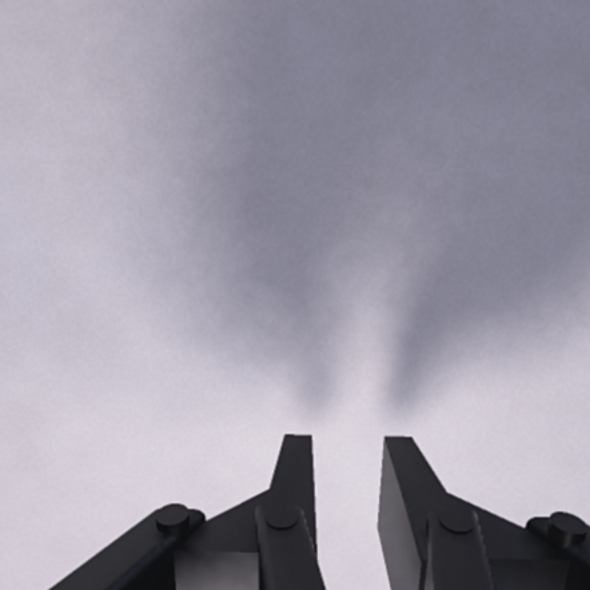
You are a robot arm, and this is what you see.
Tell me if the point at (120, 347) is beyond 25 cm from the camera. no
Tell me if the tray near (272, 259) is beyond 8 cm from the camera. yes
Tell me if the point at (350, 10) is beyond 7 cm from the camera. yes
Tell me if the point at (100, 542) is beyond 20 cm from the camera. no
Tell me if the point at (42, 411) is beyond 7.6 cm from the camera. yes
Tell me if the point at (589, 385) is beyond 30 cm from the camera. no
